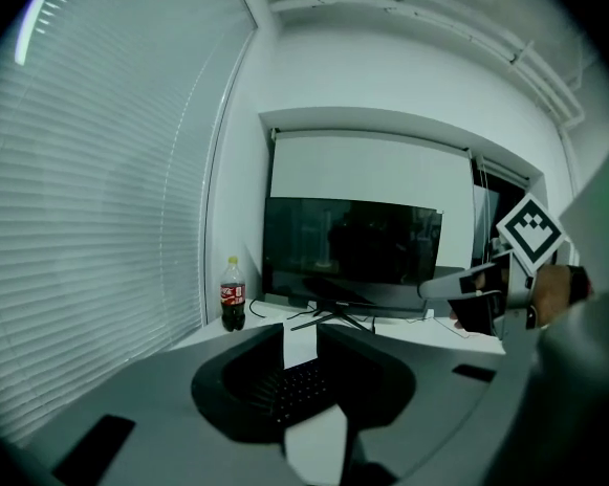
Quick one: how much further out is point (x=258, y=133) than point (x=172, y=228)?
Approximately 38 cm.
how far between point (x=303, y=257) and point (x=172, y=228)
Approximately 43 cm.
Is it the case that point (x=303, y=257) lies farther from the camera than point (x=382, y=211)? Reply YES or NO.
YES.
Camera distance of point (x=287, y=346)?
Approximately 43 cm.
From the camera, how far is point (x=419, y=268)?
Approximately 47 cm.
